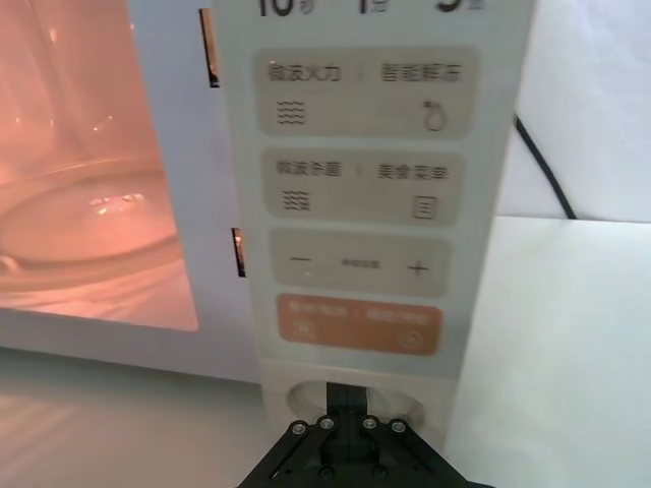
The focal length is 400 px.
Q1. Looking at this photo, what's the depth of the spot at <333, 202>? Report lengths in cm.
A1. Looks like 12.3 cm.

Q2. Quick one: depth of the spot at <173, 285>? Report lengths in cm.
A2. Somewhere near 23.6 cm.

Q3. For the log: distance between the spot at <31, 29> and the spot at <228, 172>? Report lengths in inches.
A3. Roughly 16.5 in in a straight line.

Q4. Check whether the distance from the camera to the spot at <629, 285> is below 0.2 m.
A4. No

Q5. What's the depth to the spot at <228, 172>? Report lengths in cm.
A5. Depth: 12.6 cm.

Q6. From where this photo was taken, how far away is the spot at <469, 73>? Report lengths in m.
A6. Depth: 0.099 m.

